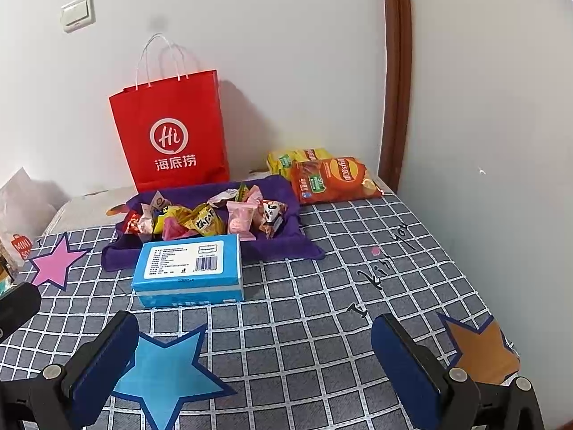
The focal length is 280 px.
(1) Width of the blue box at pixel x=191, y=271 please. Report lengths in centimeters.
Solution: Probably around 9.8 centimeters.
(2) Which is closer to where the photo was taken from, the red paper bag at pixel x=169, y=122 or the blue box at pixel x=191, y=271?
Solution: That's the blue box.
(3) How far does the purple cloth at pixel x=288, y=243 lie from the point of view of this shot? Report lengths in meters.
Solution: Looks like 0.433 meters.
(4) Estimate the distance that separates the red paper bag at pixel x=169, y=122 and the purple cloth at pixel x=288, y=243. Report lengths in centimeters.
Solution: The distance is about 34.5 centimeters.
